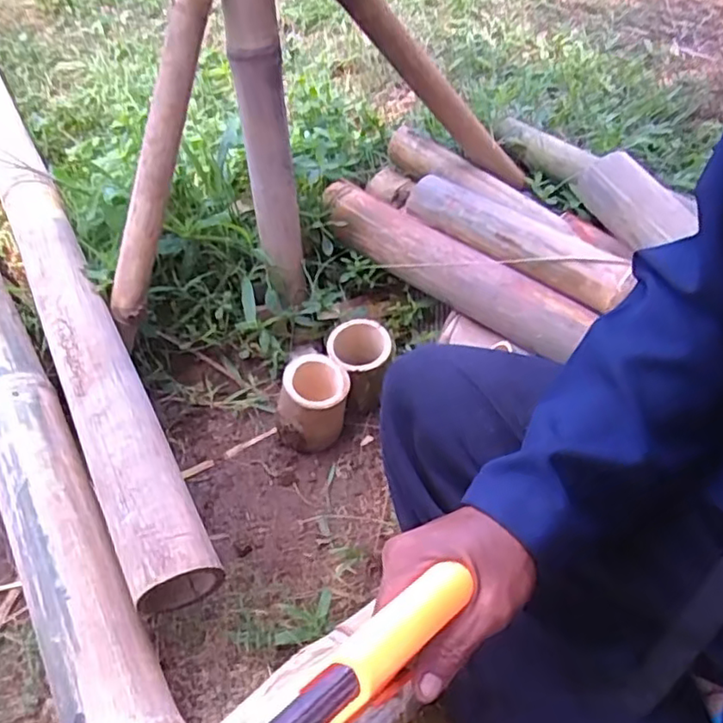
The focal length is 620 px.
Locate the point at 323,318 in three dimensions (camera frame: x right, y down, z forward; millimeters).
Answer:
(-53, -61, 866)

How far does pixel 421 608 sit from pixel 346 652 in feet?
0.151

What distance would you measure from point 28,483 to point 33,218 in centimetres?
37.4

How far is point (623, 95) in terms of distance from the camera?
1177 mm

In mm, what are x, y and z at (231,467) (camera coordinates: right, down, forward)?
(-160, 131, 768)

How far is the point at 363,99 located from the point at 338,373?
0.644 meters

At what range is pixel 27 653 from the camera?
2.013 ft

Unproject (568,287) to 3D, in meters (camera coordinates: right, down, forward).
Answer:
(0.252, -0.090, 0.756)

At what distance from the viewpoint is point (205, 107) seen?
3.648ft

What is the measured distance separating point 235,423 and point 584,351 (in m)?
0.512

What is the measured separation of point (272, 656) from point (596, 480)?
390 mm

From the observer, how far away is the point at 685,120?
1163mm

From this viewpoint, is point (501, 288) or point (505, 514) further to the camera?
point (501, 288)

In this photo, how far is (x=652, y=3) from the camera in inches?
56.86

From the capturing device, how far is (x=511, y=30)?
135.2 centimetres

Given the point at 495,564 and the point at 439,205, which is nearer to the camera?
the point at 495,564

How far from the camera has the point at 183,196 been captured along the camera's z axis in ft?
2.866

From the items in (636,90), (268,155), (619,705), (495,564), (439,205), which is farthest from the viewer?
(636,90)

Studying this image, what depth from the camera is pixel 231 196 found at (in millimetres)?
988

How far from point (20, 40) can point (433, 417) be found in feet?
4.234

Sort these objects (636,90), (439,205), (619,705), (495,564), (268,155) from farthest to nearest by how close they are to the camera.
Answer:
(636,90) > (439,205) > (268,155) > (619,705) > (495,564)

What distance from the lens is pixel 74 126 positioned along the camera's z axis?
102.5cm

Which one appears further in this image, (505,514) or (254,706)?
(254,706)
